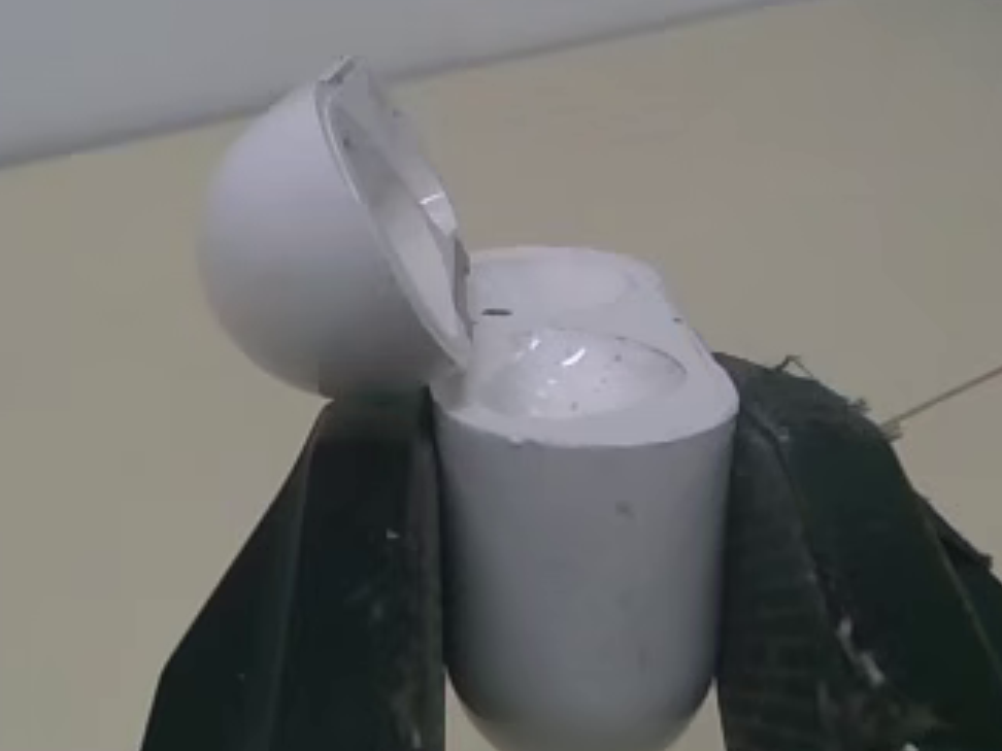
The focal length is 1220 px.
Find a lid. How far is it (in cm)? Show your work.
Pixel: (332, 258)
Edges: (263, 117), (398, 388)
Apparent size = sqrt((398 - 263)^2 + (388 - 117)^2) = 303 px
Actual size ≈ 2.0 cm
Depth = focal length * actual size / apparent size = 1220 * 2.0 / 303 = 8.1 cm
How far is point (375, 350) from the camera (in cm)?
7.9
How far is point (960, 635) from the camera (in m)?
0.06
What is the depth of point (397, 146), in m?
0.09
